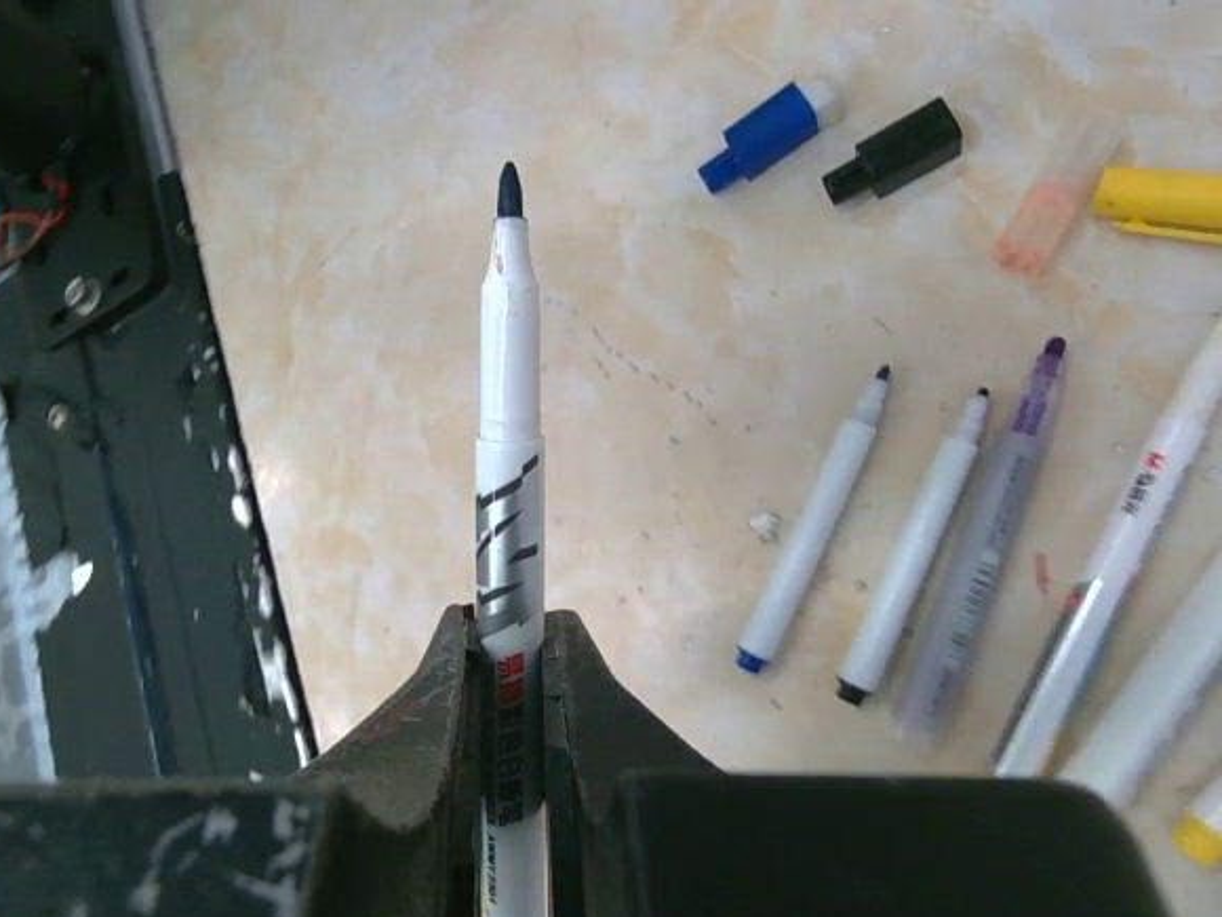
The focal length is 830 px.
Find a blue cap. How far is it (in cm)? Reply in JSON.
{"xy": [770, 131], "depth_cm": 22.4}
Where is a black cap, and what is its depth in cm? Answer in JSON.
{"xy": [919, 142], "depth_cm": 20.9}
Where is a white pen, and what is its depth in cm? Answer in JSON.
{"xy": [845, 462], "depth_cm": 21.4}
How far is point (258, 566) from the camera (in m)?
0.295
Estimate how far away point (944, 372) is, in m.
0.212
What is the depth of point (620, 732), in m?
0.090
